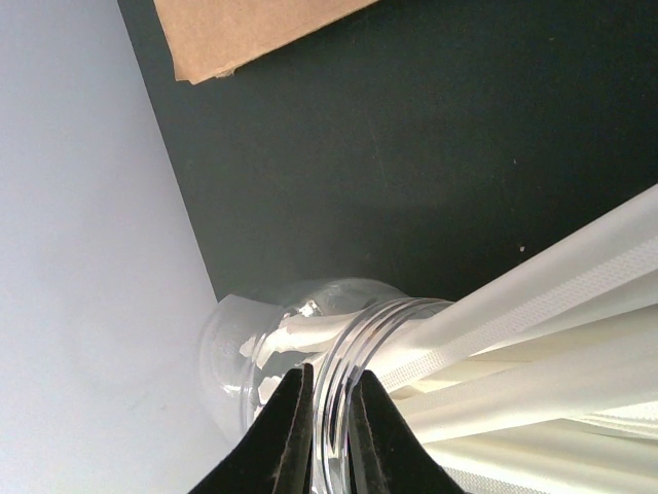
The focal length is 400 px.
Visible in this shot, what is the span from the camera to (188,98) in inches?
9.37

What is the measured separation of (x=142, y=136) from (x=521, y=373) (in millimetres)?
355

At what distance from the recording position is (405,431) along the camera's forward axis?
0.062m

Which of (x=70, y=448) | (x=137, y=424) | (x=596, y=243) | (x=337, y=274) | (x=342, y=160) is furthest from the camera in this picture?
(x=137, y=424)

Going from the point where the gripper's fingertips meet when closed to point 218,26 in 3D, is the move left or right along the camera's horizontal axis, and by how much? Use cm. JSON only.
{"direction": "left", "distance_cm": 4.2}

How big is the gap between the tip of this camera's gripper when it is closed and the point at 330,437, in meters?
0.014

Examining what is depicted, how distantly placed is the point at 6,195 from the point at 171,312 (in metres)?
0.168

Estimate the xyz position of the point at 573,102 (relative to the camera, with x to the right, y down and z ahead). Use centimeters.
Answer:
(5.6, -3.4, 9.1)

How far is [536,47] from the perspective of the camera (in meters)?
0.092

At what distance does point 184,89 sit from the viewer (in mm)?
239

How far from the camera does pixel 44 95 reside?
0.987 feet

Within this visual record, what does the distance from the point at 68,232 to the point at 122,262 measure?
0.051 meters

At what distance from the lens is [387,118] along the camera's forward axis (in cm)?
13.3

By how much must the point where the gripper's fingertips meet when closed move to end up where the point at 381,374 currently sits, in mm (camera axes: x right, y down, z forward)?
(13, -1, 9)

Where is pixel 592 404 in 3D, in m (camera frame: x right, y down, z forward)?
(0.057, 0.034, 0.087)

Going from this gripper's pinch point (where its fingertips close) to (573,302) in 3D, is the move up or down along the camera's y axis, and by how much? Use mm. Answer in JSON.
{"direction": "up", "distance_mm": 22}

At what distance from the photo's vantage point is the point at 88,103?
12.60 inches

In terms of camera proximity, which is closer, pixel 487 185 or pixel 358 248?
pixel 487 185

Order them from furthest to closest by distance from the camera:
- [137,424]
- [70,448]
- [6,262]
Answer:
[137,424], [70,448], [6,262]

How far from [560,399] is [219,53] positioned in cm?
15.9

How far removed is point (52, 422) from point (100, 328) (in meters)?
0.089

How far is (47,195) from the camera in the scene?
0.315 meters

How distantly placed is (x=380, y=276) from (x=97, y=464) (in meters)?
0.380

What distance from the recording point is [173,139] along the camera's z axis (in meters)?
0.283

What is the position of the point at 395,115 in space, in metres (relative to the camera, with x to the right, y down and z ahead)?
(0.021, -0.043, 0.130)

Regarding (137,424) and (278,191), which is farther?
(137,424)

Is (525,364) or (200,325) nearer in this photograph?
(525,364)
